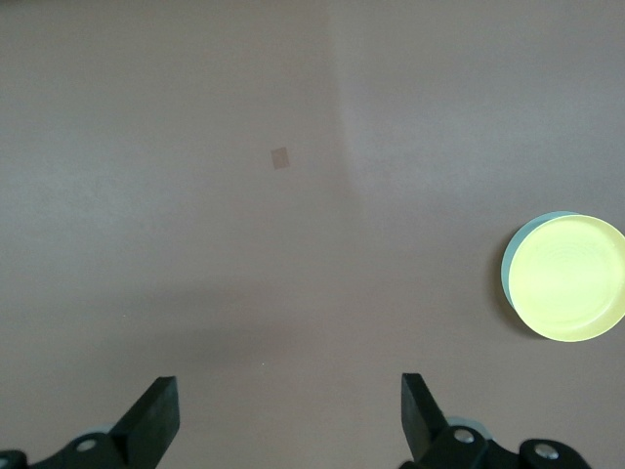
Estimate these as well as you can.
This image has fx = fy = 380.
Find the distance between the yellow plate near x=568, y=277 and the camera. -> Roughly 0.568 m.
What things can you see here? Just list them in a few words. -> yellow dish, blue-green dish, two black gripper fingers, plain surface
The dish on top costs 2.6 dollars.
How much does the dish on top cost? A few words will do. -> 2.6 dollars
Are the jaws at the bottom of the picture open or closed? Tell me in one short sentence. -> The gripper is open.
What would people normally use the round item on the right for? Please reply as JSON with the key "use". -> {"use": "holding or serving food"}
